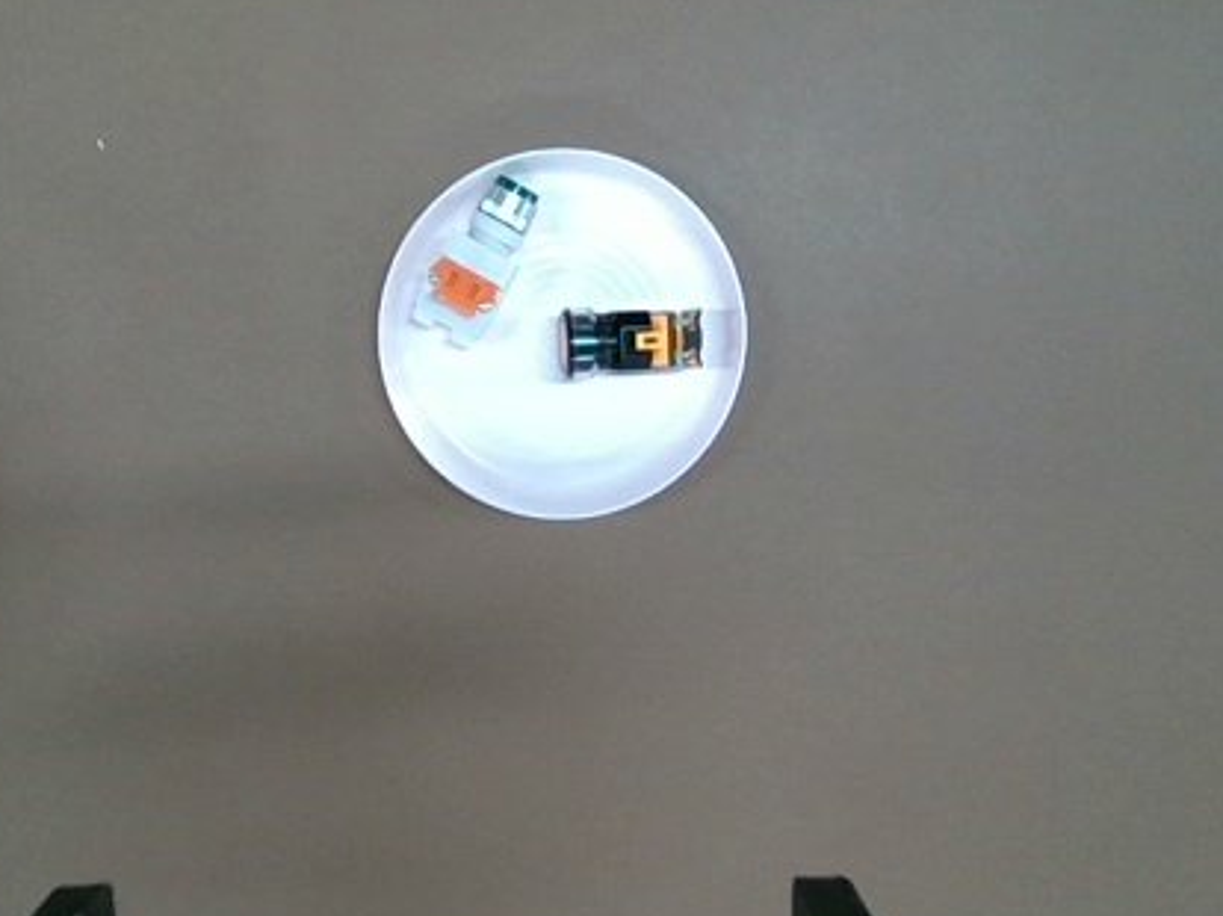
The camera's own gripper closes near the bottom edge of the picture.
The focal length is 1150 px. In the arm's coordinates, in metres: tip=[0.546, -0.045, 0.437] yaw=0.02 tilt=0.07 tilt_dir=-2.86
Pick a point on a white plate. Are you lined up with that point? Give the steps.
White plate: pixel (539, 444)
Going straight down, the gripper lands at: (555, 490)
Gap right in the picture ≈ -0.008 m
Gap up in the picture ≈ 0.023 m
Picture right, in the arm's axes = (cos(yaw), sin(yaw)) = (cos(0.02), sin(0.02)) = (1.000, 0.020)
Picture up, in the arm's axes = (-sin(yaw), cos(yaw)) = (-0.020, 1.000)
Move = gap right × picture right + gap up × picture up = -0.008 × (1.000, 0.020) + 0.023 × (-0.020, 1.000) = (-0.008, 0.023) m
Goal = tip + move = (0.546, -0.045) + (-0.008, 0.023) = (0.538, -0.022) m
Distance to move = √((-0.008)² + 0.023²) = 0.024 m
Lined up (within 0.02 m)? 0.024 ≥ 0.02, so no
